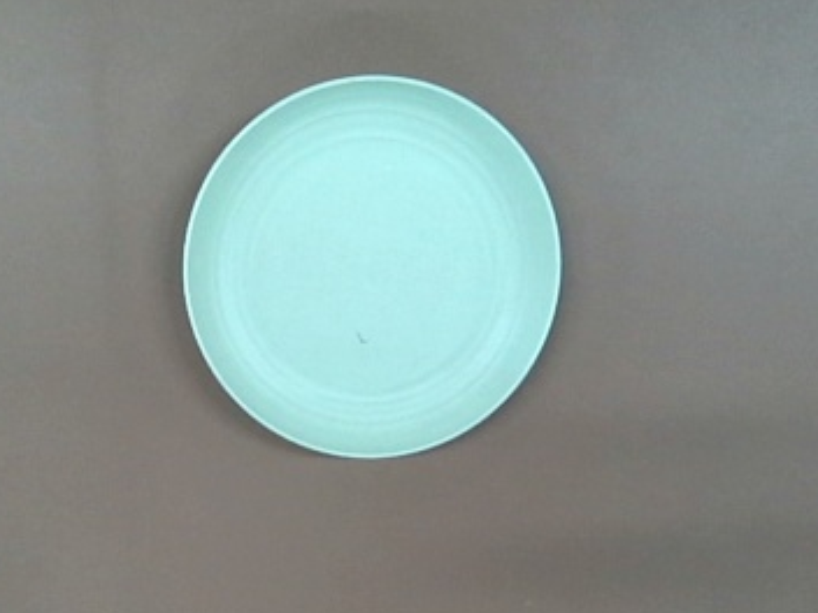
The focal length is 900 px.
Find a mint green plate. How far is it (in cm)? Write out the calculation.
Location: (375, 256)
Edge pixels: (371, 77), (371, 456)
Span in pixels = 456 - 77 = 379 px
Actual span ~ 22.6 cm
Distance from the camera = focal length * actual span / span in pixels = 900 * 22.6 / 379 = 53.7 cm
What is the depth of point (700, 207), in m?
0.55
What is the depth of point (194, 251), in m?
0.54
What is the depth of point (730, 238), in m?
0.56
